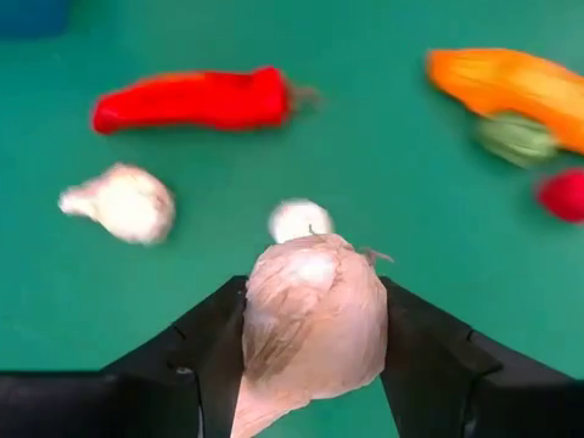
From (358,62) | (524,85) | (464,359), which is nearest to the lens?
(464,359)

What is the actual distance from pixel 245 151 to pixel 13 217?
0.15 meters

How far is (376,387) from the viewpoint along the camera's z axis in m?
0.22

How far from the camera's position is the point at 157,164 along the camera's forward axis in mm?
248

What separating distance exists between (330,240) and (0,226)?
23.7 centimetres

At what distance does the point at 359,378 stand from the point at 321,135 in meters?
0.18

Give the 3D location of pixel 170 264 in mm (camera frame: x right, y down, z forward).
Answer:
(-73, 27, 234)

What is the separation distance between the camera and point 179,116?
0.754 ft

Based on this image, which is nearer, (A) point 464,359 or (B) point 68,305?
(A) point 464,359

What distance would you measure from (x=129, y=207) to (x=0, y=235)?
0.341ft

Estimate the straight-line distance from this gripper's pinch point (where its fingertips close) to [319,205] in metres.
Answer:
0.14

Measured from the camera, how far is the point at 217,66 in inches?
10.37

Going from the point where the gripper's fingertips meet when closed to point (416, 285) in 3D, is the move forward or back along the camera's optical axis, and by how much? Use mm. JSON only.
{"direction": "forward", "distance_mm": 120}

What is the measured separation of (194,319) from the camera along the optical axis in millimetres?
75

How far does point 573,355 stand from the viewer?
0.724 ft

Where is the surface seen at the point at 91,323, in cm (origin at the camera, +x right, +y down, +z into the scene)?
(-11.9, 6.2, 22.7)

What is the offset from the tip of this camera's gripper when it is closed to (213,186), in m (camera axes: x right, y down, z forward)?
(-0.055, -0.040, 0.135)

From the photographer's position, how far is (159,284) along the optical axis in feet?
0.76

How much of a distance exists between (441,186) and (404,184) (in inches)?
0.87

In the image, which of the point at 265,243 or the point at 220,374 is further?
the point at 265,243

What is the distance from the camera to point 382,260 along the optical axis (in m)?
0.23

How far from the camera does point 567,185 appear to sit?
222mm

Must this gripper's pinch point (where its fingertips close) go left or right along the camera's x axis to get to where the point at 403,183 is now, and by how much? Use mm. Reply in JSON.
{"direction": "right", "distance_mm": 62}

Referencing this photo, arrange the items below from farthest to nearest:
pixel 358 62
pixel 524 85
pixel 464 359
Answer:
1. pixel 358 62
2. pixel 524 85
3. pixel 464 359

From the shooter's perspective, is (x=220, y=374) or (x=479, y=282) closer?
(x=220, y=374)

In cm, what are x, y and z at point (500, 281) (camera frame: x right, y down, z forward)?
(12.0, 3.6, 23.0)

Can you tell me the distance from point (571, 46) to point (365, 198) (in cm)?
17.2
